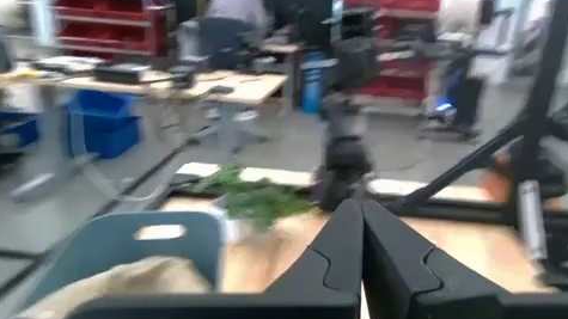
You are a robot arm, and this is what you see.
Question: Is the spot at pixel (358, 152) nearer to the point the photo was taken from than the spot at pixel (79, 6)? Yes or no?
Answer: Yes.

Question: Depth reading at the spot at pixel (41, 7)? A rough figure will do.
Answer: Roughly 4.6 metres.

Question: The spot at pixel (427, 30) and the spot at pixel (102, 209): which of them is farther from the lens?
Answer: The spot at pixel (427, 30).

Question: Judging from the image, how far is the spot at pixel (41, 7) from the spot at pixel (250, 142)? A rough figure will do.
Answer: Roughly 3.0 metres.

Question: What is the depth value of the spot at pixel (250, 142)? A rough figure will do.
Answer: Roughly 3.7 metres.

